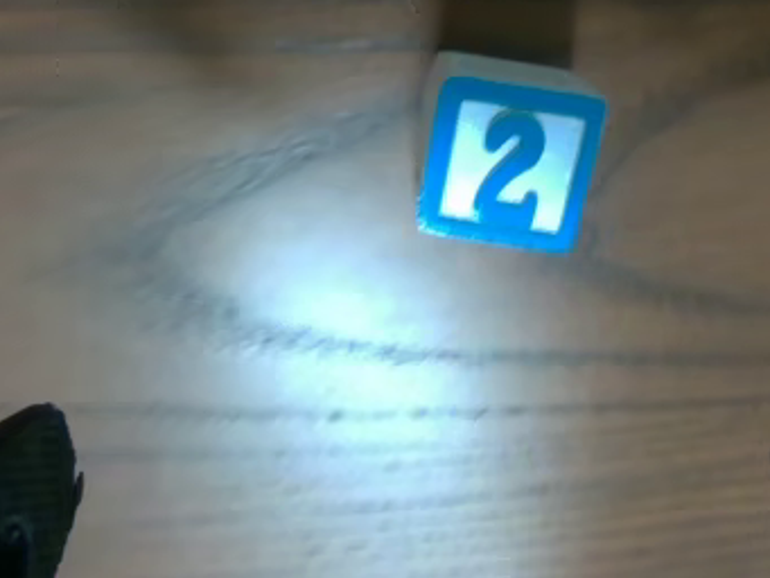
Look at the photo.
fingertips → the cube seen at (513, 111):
6.1 centimetres
